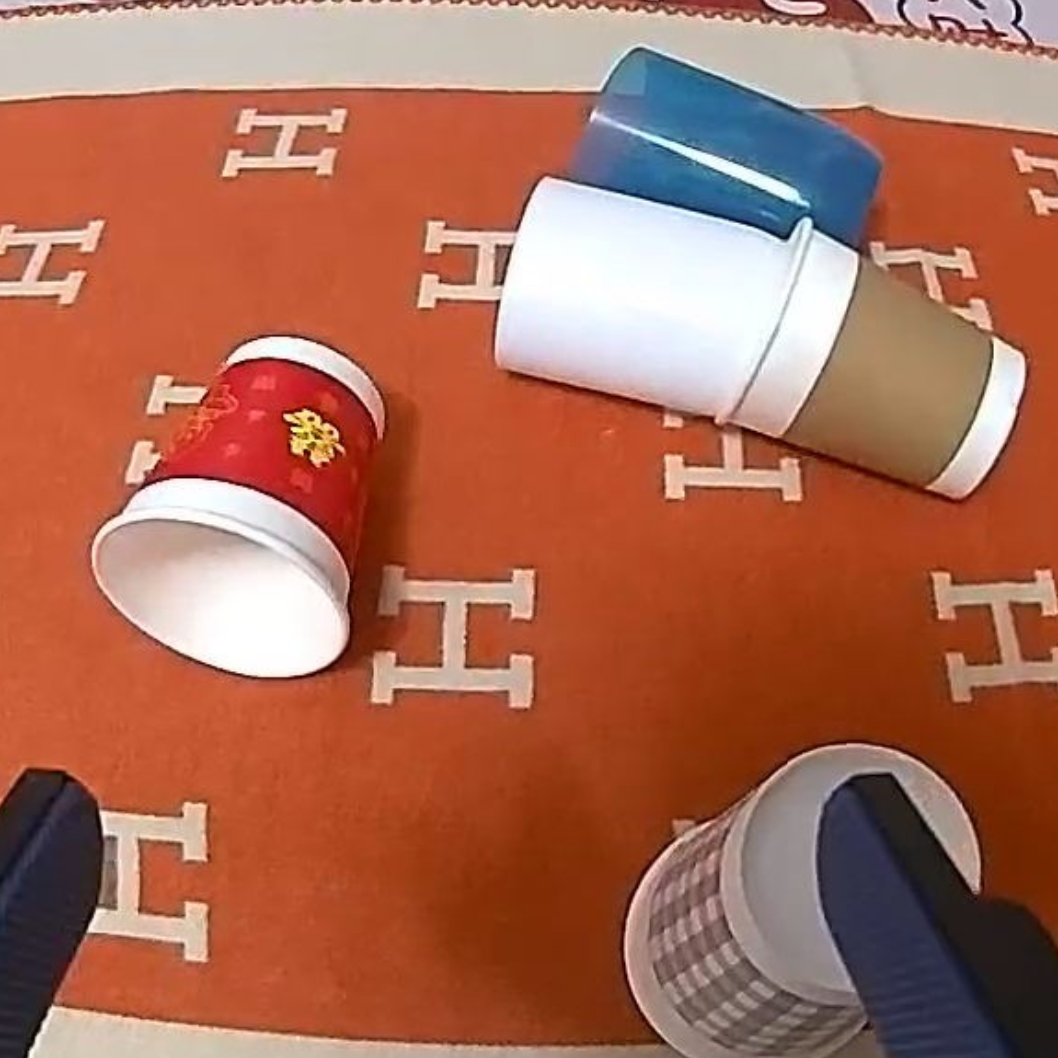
Operator: A pointer held at the blue cup at [692, 140] should indicate the red cup at [232, 547]. Which way in the image does it aim horizontally, right or left?
Robot: left
Operator: Answer false or true: the red cup at [232, 547] is to the left of the blue cup at [692, 140].
Robot: true
